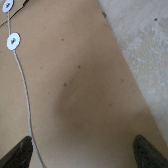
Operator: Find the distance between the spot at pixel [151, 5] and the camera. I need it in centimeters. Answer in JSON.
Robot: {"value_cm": 10}
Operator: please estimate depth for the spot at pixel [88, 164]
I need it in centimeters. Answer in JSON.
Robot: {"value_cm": 10}
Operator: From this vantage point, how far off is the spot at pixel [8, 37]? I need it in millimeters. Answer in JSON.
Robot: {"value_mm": 158}
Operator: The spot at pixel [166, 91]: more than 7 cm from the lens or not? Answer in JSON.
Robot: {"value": true}
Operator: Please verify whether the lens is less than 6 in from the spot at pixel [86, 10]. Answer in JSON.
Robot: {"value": true}
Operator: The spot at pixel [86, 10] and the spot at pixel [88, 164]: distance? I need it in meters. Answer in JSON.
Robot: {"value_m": 0.14}
